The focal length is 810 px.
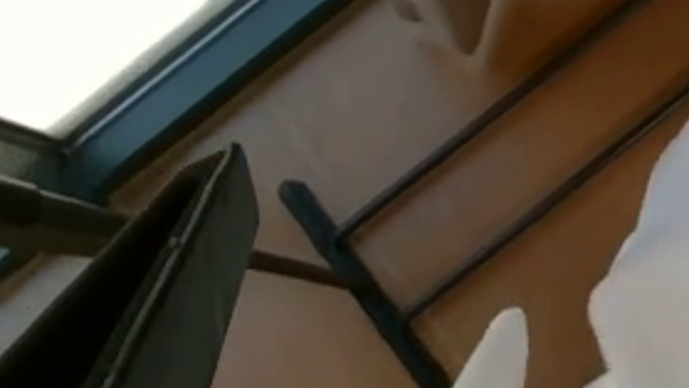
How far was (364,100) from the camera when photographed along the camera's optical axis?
4.265 ft

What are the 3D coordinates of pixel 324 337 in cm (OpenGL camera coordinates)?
(-2.7, -21.7, -124.4)

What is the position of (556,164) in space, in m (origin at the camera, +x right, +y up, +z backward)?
(0.320, 0.046, -1.183)

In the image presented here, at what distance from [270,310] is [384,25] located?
486 mm

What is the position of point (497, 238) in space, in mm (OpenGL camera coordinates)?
(229, -66, -1185)

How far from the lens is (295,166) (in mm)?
1316

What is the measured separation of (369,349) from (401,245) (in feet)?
0.535

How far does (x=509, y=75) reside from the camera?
1.230 meters

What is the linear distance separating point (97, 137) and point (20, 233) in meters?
0.884

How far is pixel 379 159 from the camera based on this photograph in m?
1.273

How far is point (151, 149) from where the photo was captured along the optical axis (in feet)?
4.520

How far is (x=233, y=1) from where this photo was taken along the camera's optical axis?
136.7 cm

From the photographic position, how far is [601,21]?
1192mm

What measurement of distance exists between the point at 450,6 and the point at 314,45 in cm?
33.0

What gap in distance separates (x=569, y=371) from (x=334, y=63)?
24.13 inches

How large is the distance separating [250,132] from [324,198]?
0.556 feet

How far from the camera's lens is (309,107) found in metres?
1.329

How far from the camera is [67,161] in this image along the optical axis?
1.391 metres
